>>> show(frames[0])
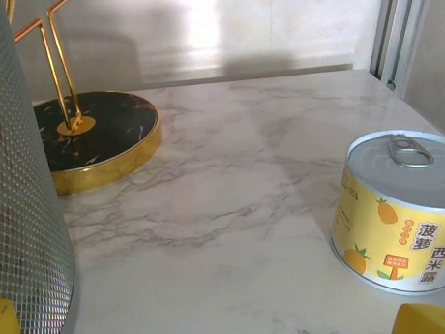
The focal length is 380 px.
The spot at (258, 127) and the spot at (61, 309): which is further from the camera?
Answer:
the spot at (258, 127)
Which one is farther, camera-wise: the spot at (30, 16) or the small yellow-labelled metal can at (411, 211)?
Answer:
the spot at (30, 16)
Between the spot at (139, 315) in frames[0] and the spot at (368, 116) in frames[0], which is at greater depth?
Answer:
the spot at (368, 116) in frames[0]
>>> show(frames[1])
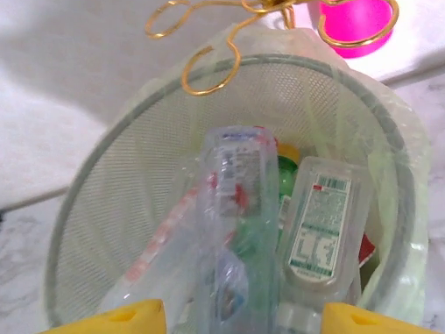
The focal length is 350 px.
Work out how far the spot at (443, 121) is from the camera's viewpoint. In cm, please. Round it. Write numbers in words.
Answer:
forty-eight centimetres
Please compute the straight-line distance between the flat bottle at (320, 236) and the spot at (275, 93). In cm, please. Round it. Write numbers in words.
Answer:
thirteen centimetres
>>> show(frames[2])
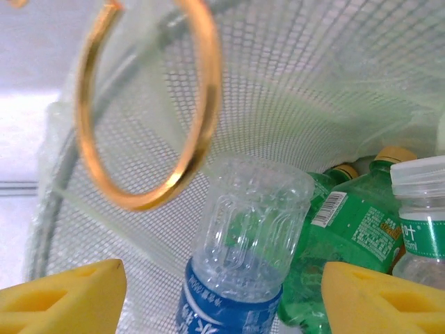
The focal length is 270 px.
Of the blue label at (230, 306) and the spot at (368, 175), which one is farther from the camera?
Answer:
the spot at (368, 175)
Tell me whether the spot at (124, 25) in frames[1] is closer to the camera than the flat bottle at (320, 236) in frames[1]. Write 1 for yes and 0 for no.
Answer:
0
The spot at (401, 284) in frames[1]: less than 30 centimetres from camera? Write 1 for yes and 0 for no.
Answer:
1
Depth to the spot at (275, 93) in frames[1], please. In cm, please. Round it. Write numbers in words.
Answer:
thirty centimetres
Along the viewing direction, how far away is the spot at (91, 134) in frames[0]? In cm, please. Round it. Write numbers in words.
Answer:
thirty-four centimetres
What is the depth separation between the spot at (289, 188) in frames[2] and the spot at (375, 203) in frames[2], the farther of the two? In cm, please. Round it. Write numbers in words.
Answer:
three centimetres
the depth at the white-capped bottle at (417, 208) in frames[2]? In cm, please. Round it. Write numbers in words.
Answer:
fourteen centimetres
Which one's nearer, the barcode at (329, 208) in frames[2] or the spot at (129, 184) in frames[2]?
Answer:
the spot at (129, 184) in frames[2]
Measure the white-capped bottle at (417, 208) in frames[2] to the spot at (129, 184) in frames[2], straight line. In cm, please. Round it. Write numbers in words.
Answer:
fifteen centimetres
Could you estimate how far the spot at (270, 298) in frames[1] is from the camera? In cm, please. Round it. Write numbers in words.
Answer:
twenty-two centimetres
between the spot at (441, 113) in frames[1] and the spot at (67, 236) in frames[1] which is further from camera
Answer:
the spot at (441, 113) in frames[1]
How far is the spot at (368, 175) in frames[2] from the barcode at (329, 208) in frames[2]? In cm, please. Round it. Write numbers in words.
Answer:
five centimetres
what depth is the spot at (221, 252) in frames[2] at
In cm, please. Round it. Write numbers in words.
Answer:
fifteen centimetres
